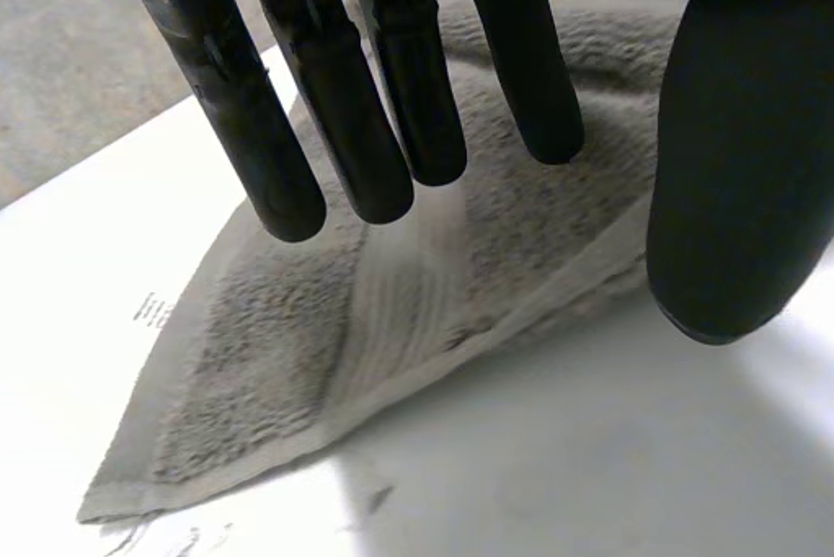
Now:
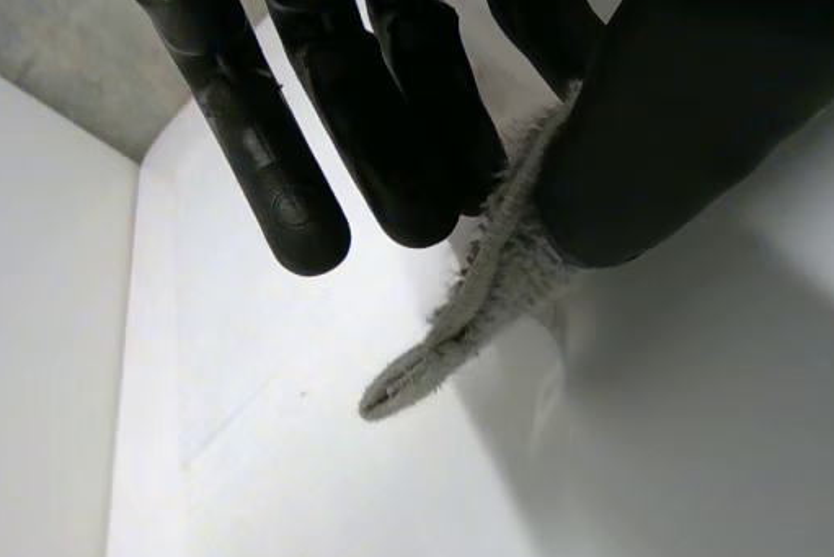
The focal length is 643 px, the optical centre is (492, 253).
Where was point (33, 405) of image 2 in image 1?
out of view
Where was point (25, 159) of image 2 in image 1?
out of view
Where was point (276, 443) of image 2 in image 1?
out of view
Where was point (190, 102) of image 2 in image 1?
[33, 191]
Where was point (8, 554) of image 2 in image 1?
out of view
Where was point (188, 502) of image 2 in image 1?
out of view
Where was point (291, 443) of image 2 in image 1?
out of view
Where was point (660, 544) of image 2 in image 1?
out of view
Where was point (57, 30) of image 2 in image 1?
out of view
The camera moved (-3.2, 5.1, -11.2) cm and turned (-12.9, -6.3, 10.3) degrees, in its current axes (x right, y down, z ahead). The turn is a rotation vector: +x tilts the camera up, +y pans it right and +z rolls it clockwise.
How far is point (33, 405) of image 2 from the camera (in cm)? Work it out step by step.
In image 1: out of view, so can't triangulate
Estimated depth ≈ 38.4 cm
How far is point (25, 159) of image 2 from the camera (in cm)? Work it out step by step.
In image 1: out of view, so can't triangulate
Estimated depth ≈ 56.7 cm
